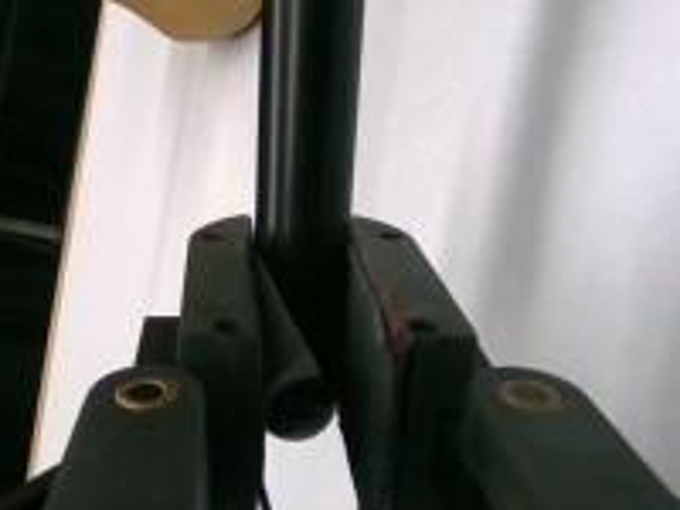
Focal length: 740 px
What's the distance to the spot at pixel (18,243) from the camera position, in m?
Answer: 1.575 metres from the camera.
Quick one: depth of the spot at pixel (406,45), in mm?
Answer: Estimated at 175 millimetres.
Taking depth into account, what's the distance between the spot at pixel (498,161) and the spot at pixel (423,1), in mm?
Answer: Roughly 49 millimetres in a straight line.
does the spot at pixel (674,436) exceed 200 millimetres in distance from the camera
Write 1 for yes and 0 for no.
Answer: 0
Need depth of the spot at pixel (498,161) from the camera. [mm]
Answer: It's roughly 146 millimetres from the lens.
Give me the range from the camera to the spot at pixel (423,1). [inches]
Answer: That's 6.8 inches.
